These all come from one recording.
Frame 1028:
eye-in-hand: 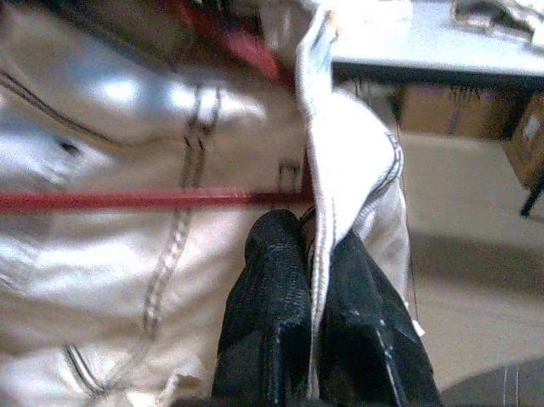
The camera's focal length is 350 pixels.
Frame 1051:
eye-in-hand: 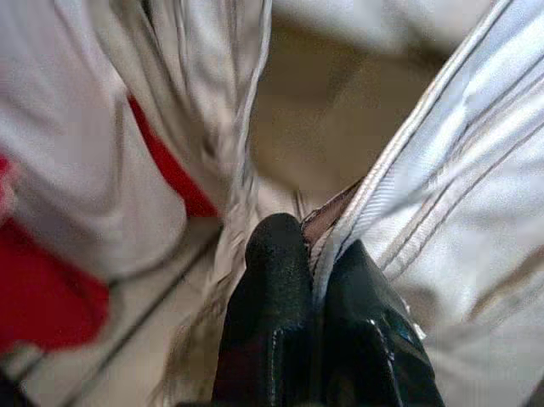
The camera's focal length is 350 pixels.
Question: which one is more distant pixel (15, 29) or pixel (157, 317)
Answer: Pixel (157, 317)

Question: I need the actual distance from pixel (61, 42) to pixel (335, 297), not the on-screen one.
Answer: 0.524 m

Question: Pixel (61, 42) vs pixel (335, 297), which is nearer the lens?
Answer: Pixel (335, 297)

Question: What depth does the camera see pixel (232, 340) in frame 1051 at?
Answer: 0.062 m

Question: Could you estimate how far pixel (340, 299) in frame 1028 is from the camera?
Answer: 0.061 m

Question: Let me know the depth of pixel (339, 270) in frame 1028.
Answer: 0.065 m

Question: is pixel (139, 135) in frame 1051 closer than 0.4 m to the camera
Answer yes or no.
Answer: No

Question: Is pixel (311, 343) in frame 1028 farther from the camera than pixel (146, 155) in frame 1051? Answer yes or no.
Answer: No

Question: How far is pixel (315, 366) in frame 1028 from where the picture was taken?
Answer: 0.066 m

